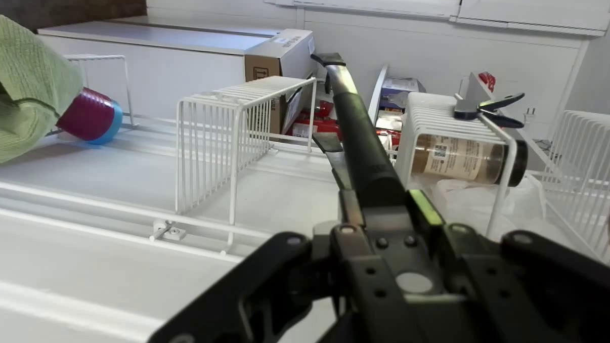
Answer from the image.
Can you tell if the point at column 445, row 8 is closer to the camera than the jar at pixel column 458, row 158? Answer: No.
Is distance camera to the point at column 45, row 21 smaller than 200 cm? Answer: Yes.
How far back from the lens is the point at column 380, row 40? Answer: ~156.0 cm.
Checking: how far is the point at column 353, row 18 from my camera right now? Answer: ~155.2 cm.
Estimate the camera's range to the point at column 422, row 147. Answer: ~33.1 cm.
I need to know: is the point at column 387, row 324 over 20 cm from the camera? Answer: No.
